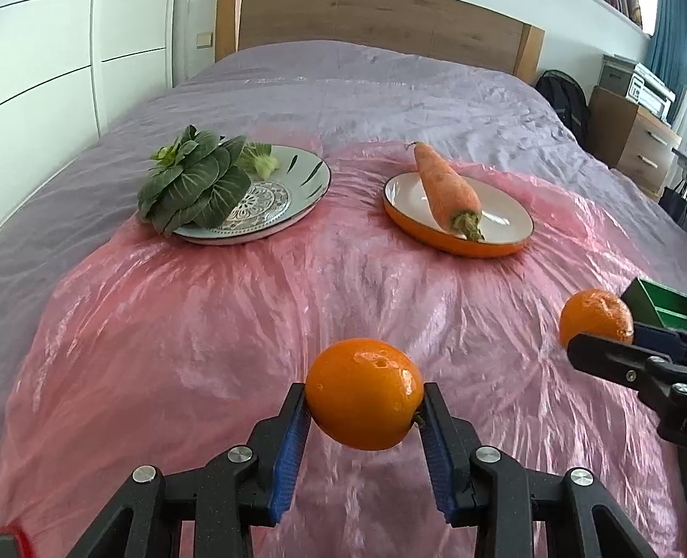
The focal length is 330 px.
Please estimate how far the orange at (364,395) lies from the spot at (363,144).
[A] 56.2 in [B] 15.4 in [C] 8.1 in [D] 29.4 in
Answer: B
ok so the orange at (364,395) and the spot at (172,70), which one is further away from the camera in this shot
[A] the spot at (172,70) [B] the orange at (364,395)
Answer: A
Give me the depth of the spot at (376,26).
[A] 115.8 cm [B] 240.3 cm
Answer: A
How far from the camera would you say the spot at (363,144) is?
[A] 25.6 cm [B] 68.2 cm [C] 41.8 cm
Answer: C
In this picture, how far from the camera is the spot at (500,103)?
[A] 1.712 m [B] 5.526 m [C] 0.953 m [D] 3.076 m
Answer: C
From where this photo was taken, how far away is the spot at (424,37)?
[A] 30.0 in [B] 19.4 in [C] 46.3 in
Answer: C
